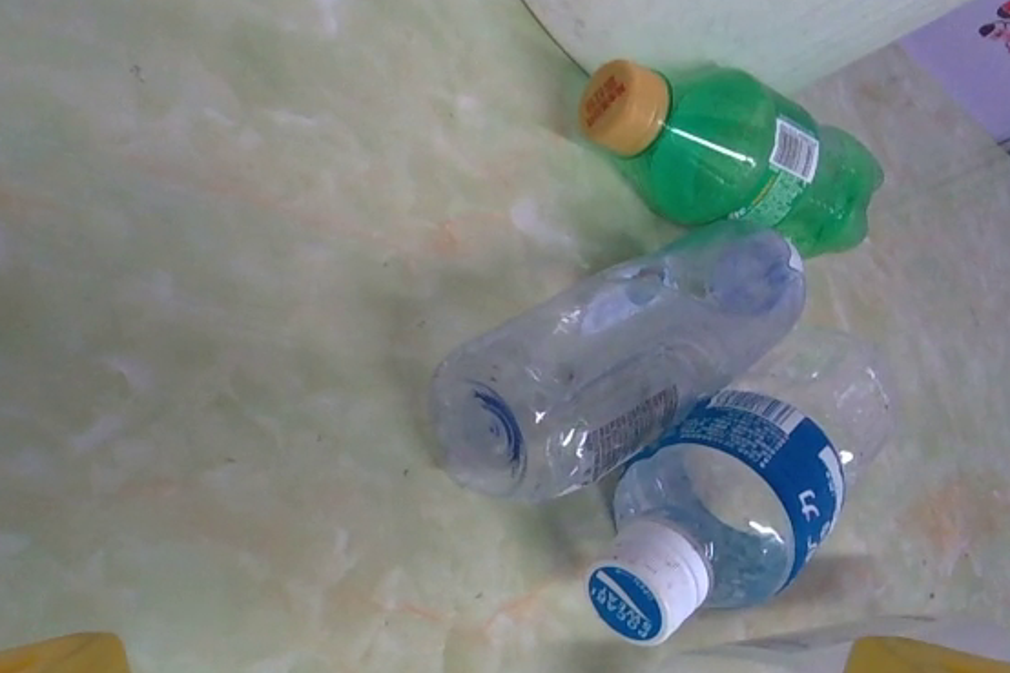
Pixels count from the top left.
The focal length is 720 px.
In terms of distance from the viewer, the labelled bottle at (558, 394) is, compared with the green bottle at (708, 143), closer.
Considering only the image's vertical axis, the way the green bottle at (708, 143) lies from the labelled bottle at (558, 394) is up.
